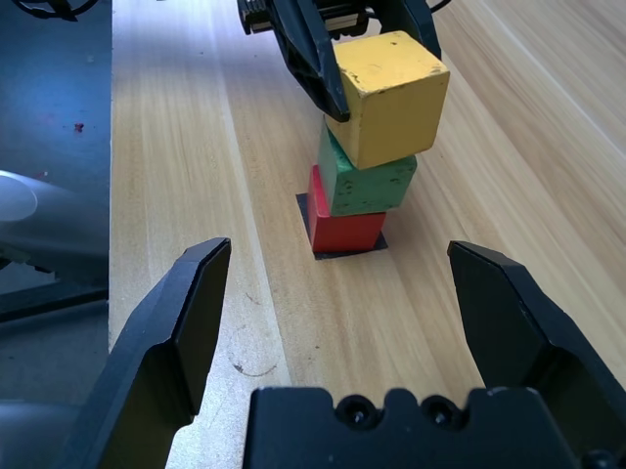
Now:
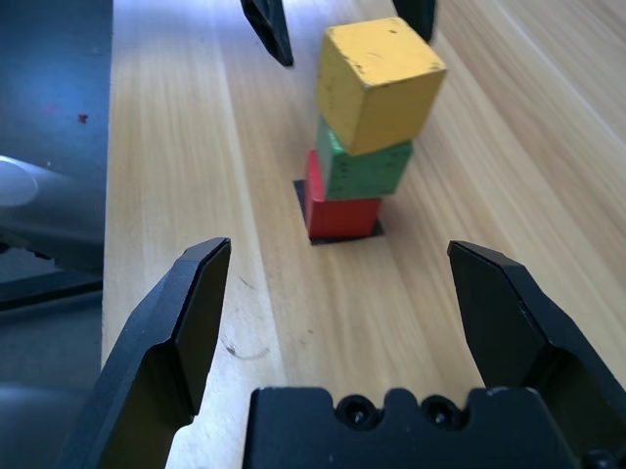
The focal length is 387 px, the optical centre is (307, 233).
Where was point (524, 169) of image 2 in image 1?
[524, 179]
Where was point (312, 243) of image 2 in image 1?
[316, 258]
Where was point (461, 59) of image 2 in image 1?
[458, 69]
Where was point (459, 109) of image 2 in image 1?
[458, 120]
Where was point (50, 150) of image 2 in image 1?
[47, 160]
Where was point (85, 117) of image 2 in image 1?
[81, 126]
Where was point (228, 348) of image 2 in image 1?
[235, 365]
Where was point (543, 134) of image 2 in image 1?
[541, 143]
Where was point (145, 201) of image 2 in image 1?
[148, 218]
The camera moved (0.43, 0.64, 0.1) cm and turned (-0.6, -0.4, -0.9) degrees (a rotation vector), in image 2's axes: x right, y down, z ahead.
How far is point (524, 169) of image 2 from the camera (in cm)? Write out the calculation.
Same point in image 1: (524, 179)
Lens distortion: small
Without the rotation = (524, 179) rotated by (0.6, 0.4, 0.9) degrees = (529, 178)
Disparity in y = 178 - 169 = 9 px, too small to triangulate
Estimated depth: about 28.2 cm
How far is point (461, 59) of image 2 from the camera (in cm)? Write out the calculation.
Same point in image 1: (458, 69)
Lens distortion: small
Without the rotation = (458, 69) rotated by (0.6, 0.4, 0.9) degrees = (464, 66)
Disparity in y = 66 - 59 = 7 px, too small to triangulate
Estimated depth: about 34.9 cm
